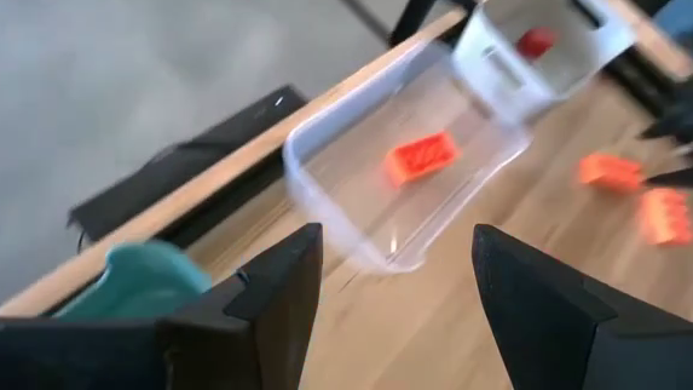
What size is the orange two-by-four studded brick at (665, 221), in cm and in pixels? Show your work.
Actual size ≈ 6.7 cm
Edge pixels: (658, 188), (671, 243)
Size in pixels = sqrt((671 - 658)^2 + (243 - 188)^2) = 57 px
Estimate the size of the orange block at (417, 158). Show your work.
Actual size ≈ 7.3 cm
Edge pixels: (387, 171), (453, 143)
Size in pixels = sqrt((453 - 387)^2 + (171 - 143)^2) = 72 px
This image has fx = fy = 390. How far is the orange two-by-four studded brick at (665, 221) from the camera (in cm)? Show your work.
Distance = focal length * actual size / size in pixels = 390 * 6.7 / 57 = 45.8 cm
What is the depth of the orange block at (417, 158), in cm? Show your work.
Distance = focal length * actual size / size in pixels = 390 * 7.3 / 72 = 39.5 cm
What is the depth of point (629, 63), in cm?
56.3
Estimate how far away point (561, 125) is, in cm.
49.6
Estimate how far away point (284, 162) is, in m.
0.365
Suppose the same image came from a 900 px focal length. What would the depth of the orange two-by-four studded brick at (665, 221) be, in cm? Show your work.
Distance = focal length * actual size / size in pixels = 900 * 6.7 / 57 = 105.8 cm
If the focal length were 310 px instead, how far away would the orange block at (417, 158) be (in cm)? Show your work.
Distance = focal length * actual size / size in pixels = 310 * 7.3 / 72 = 31.4 cm
